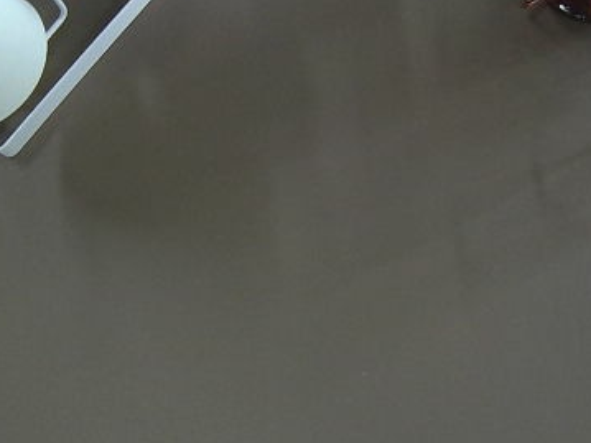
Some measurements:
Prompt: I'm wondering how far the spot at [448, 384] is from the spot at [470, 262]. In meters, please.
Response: 0.062 m

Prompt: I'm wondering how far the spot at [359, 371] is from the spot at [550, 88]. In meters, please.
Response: 0.183 m

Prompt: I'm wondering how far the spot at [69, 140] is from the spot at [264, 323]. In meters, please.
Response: 0.151 m

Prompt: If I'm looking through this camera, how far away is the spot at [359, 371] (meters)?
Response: 0.393 m

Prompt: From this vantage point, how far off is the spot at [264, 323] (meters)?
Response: 0.403 m

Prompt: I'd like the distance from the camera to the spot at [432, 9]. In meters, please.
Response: 0.421 m

